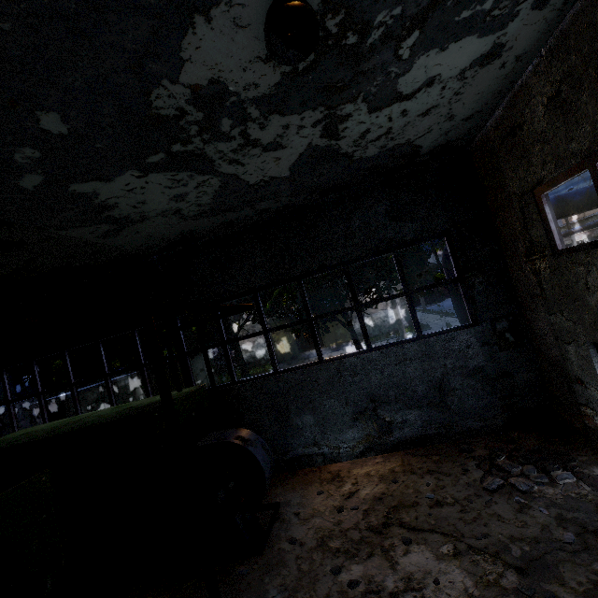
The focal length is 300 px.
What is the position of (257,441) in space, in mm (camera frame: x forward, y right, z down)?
(6512, -906, 3103)

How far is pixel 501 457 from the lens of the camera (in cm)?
622

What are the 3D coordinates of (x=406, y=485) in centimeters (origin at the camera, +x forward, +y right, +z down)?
(625, 226, 390)

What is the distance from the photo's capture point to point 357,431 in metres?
7.83

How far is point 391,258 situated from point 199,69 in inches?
469

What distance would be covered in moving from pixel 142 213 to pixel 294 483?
724cm

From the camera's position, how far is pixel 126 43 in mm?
2832

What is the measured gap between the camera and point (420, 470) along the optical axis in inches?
261

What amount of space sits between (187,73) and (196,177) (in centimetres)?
219

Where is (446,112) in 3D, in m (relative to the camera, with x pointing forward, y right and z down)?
(5.55, 2.73, -3.46)

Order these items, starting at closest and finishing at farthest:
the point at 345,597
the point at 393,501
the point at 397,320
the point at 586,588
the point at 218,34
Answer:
the point at 218,34 → the point at 586,588 → the point at 345,597 → the point at 393,501 → the point at 397,320

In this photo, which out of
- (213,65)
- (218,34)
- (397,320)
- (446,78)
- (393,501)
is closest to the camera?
(218,34)

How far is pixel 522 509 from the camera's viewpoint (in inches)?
191

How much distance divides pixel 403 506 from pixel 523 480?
2.18 meters

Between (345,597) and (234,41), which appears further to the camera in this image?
(345,597)

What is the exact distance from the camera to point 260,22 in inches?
117

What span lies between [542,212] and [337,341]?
2557 cm

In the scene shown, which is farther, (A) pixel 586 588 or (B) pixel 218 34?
(A) pixel 586 588

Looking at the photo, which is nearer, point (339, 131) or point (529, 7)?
point (529, 7)

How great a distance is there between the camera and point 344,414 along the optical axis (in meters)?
7.90

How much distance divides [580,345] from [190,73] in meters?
7.57

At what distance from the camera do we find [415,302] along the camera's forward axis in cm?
5803

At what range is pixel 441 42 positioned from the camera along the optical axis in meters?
3.87
